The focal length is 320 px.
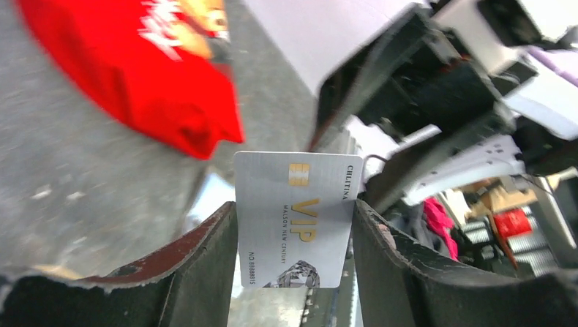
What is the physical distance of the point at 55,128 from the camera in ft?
1.017

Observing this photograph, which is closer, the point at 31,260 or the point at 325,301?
the point at 31,260

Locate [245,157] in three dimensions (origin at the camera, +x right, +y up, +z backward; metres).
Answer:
(-0.018, 0.002, -0.130)

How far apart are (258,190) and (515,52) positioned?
0.675 ft

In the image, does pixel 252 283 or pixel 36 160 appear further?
pixel 36 160

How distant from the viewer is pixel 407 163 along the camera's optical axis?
0.250m

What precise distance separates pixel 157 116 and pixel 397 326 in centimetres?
35.5

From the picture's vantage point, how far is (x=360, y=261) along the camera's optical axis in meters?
0.122

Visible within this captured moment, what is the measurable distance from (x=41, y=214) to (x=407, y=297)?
314 mm

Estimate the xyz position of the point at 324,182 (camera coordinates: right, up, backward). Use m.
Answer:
(0.015, -0.008, -0.136)

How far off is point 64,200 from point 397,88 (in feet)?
1.012

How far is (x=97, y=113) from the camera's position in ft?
1.147

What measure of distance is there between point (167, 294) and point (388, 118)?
10.01 inches

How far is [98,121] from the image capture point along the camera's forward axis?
1.138ft

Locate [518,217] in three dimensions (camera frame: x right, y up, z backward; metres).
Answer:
(2.343, -0.553, -3.123)

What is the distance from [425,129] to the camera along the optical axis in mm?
275

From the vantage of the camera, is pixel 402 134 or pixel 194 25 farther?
pixel 194 25

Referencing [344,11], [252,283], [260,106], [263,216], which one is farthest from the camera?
[344,11]

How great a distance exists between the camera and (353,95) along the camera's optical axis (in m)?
0.221

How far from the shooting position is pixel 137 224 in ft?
1.095

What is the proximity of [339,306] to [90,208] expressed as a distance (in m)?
0.413

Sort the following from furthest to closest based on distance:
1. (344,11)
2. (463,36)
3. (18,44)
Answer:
(344,11) > (18,44) > (463,36)

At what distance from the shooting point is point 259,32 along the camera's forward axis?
28.51 inches
